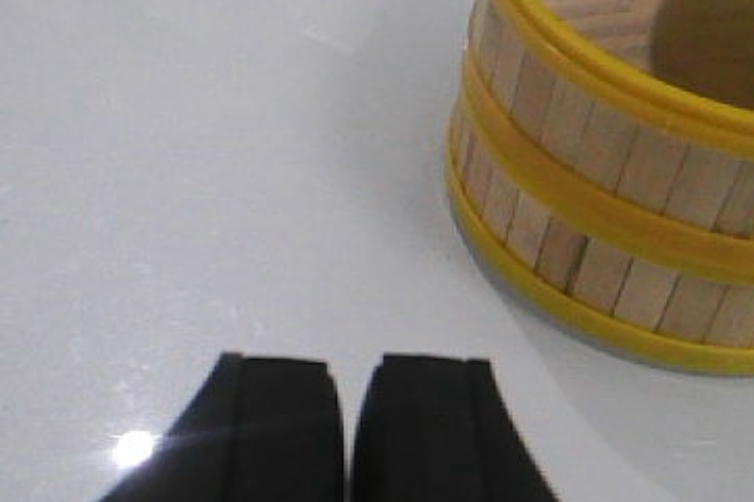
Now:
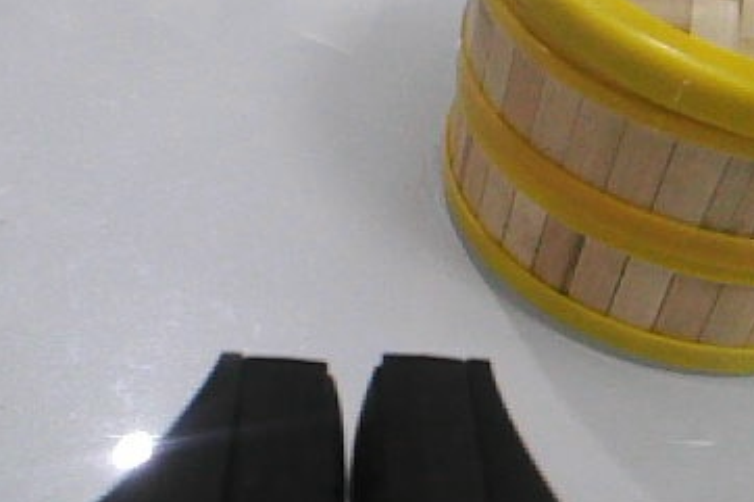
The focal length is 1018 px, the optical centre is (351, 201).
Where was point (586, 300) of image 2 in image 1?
[589, 301]
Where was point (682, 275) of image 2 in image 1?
[687, 277]
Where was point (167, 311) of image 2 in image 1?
[169, 311]
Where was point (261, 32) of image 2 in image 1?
[263, 30]
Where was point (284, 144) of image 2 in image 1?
[286, 143]
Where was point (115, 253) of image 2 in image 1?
[117, 252]
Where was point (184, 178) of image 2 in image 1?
[186, 177]
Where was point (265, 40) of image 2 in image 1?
[267, 39]
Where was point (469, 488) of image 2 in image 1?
on the gripper
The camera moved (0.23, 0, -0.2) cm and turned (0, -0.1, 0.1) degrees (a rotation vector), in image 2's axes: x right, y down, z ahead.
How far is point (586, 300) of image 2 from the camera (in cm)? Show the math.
Match in image 1: (589, 301)
Lens distortion: small
Without the rotation = (589, 301) rotated by (0, 0.1, -0.1) degrees = (591, 301)
Disparity in x = 591 - 586 = 5 px, too small to triangulate
Depth ≈ 41.3 cm
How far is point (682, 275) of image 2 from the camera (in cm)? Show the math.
Match in image 1: (687, 277)
Lens distortion: small
Without the rotation = (687, 277) rotated by (0, 0.1, -0.1) degrees = (689, 276)
Disparity in x = 689 - 682 = 7 px, too small to triangulate
Depth ≈ 38.0 cm
